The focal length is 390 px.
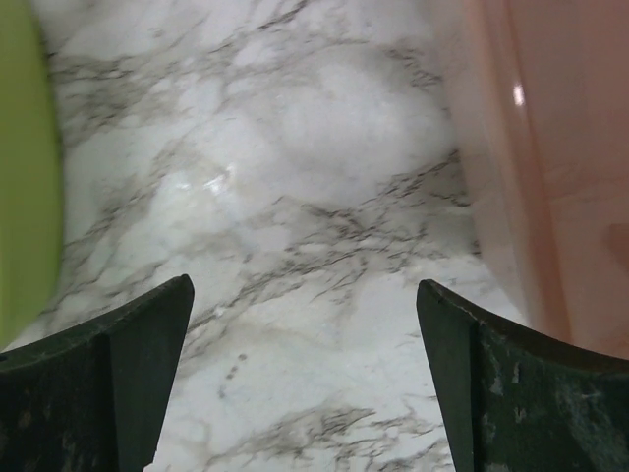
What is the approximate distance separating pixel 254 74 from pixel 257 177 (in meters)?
0.061

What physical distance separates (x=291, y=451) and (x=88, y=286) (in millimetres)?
190

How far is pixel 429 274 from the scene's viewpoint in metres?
0.250

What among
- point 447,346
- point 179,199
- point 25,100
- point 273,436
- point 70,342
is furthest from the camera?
point 273,436

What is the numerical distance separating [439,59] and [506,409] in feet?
0.658

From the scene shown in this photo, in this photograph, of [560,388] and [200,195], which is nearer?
[560,388]

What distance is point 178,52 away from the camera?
0.230m

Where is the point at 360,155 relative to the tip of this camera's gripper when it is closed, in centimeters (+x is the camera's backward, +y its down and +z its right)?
(-8.7, -7.0, 3.2)

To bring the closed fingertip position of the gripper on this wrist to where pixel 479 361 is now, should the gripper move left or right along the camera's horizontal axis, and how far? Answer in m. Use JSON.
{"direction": "right", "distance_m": 0.045}

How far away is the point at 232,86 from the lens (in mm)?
232

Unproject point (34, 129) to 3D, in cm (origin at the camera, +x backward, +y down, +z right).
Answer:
(-21.2, -6.1, -15.8)

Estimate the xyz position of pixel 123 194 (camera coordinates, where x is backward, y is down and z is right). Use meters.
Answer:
(-0.252, -0.029, -0.128)

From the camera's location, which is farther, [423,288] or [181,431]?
[181,431]

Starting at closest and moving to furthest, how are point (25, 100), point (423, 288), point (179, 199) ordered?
point (423, 288)
point (25, 100)
point (179, 199)

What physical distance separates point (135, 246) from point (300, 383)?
0.149 m

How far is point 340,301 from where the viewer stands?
258mm

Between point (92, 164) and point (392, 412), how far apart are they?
0.870 feet

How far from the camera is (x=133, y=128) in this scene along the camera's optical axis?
24.2 centimetres

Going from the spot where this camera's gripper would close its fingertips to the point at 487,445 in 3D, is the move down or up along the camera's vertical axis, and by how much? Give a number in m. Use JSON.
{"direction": "down", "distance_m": 0.028}

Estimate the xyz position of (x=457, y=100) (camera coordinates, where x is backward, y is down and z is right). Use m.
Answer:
(-0.223, -0.080, 0.081)

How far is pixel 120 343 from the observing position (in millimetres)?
97

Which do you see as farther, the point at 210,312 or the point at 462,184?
the point at 210,312

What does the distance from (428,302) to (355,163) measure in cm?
12.6

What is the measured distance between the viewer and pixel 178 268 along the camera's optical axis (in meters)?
0.261

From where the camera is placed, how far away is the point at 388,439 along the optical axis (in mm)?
279

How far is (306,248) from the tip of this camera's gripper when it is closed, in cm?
10.3

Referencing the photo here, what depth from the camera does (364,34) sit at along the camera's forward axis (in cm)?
22.1
